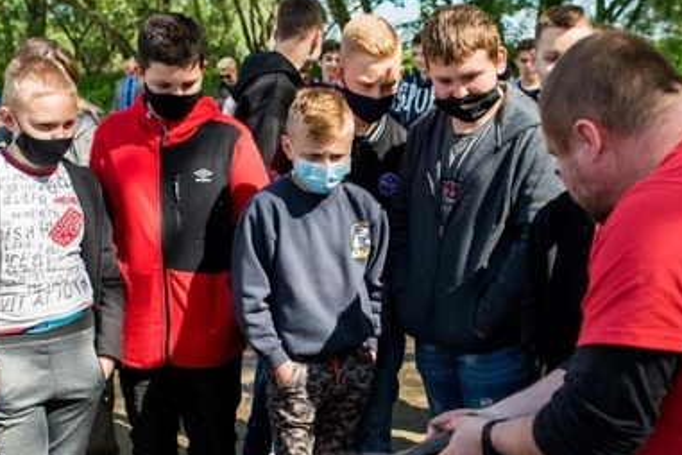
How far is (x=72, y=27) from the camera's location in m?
26.2

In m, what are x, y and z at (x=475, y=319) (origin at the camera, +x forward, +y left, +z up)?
(3.29, -0.47, -0.33)

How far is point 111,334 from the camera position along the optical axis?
11.2 ft

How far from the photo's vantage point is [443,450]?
2066mm

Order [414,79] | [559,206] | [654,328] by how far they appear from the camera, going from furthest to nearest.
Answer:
[414,79]
[559,206]
[654,328]

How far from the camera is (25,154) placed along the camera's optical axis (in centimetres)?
316

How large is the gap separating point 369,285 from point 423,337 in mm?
295

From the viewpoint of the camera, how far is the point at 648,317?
148cm

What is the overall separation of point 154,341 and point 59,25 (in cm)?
2425

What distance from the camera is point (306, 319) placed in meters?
3.42

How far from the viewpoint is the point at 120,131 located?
3588mm

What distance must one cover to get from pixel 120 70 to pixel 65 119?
943 inches

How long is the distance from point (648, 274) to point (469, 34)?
6.40ft

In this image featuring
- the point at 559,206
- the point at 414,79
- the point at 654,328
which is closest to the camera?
the point at 654,328

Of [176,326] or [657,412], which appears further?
[176,326]

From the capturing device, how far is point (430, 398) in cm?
366

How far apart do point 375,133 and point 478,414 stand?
2.07 m

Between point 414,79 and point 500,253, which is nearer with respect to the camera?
point 500,253

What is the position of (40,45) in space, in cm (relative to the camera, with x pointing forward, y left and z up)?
(474, 156, 94)

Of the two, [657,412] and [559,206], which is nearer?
[657,412]

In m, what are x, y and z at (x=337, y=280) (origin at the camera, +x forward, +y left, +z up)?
(3.48, 0.02, -0.20)

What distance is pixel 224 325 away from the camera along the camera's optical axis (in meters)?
3.60

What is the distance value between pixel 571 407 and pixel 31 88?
221cm
